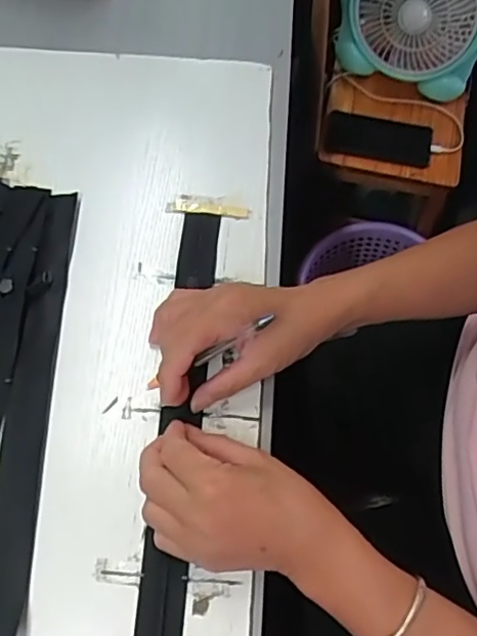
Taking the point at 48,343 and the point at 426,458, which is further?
the point at 426,458

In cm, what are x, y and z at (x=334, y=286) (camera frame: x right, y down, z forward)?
(7.3, -2.4, 46.4)

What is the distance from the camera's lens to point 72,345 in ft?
1.540

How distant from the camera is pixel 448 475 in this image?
0.489 metres

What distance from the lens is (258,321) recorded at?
1.345 ft

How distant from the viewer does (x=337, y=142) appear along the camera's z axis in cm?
97.0

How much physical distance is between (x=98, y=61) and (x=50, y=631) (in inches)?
19.51

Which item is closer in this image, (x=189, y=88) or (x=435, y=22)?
(x=189, y=88)

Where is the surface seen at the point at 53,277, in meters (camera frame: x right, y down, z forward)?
(-0.146, -0.032, 0.496)

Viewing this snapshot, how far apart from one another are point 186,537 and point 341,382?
0.349m

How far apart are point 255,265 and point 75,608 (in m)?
0.287

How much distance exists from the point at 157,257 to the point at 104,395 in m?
0.124

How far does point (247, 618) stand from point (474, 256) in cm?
32.2

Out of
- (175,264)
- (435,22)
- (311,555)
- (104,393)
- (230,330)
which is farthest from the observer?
(435,22)

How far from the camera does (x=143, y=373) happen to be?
468 millimetres

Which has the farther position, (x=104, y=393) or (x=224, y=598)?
(x=104, y=393)

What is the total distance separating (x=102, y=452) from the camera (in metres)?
0.438

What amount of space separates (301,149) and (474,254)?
0.560m

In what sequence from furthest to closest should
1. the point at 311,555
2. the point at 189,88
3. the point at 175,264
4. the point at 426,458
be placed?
the point at 426,458
the point at 189,88
the point at 175,264
the point at 311,555

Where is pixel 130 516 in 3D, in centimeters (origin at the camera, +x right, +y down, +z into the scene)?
(-7.4, 13.8, 42.0)

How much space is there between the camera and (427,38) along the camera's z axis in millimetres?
934

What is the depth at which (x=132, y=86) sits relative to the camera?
60.6 centimetres

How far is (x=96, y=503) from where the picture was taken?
1.390 feet
